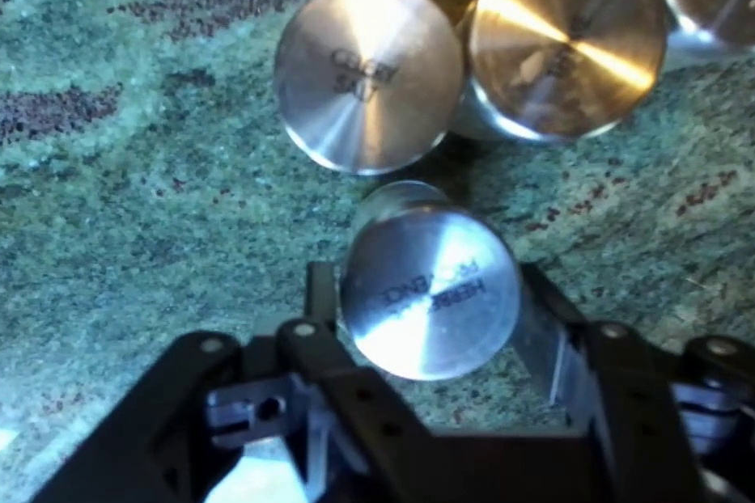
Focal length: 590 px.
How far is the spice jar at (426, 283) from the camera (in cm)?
15.3
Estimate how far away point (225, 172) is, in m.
0.24
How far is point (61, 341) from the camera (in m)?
0.26
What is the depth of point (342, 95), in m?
0.14
